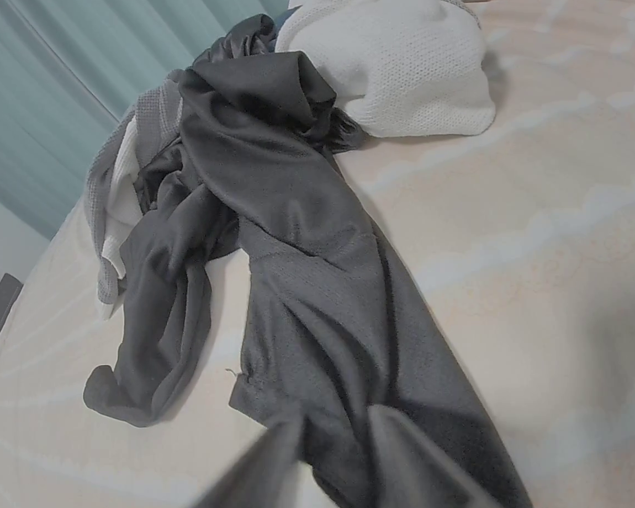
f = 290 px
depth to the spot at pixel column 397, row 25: 14 cm.
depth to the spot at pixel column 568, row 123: 12 cm.
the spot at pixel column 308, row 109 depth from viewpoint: 18 cm.
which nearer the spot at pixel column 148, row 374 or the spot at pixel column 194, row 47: The spot at pixel column 148, row 374.
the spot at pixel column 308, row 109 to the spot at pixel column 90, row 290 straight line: 39 cm.
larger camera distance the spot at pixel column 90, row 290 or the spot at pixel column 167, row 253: The spot at pixel column 90, row 290.
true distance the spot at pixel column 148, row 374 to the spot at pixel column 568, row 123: 29 cm.
